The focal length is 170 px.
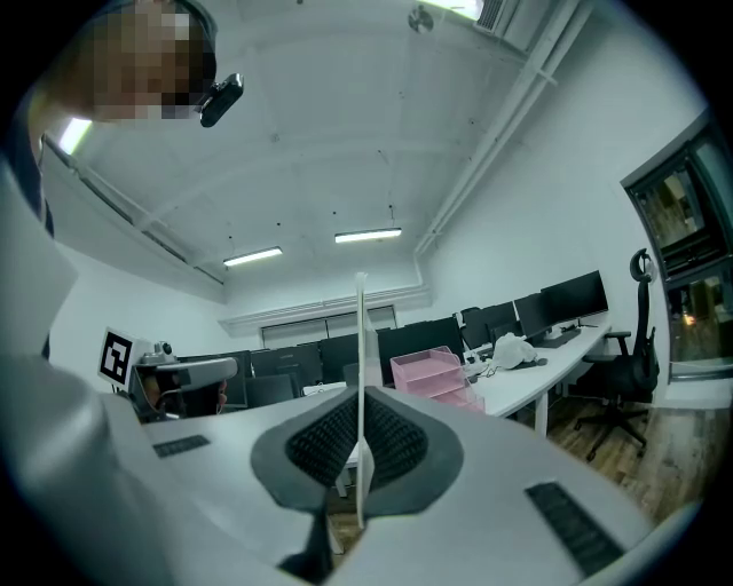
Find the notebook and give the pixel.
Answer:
(363, 332)

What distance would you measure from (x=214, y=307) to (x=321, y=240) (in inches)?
119.96

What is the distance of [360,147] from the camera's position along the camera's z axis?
182.1 centimetres

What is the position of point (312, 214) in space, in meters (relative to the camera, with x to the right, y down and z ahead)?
(-0.998, -1.495, 2.873)

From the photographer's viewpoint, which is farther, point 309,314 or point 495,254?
point 309,314

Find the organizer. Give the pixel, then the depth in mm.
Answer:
(434, 375), 602 mm

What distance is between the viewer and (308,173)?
2074 millimetres

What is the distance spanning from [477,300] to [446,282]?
994mm

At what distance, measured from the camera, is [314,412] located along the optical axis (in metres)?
0.077

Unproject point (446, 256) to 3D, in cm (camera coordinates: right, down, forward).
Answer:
(169.9, -86.7, 348.7)

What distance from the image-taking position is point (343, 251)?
4204mm

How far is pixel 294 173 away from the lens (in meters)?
2.011

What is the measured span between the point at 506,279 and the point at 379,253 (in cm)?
289.9

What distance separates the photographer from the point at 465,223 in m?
2.668

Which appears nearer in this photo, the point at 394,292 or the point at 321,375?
the point at 321,375

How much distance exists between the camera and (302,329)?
13.570 ft

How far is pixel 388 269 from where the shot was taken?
13.863 feet

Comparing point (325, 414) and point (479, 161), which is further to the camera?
point (479, 161)

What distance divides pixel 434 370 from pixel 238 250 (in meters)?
4.223
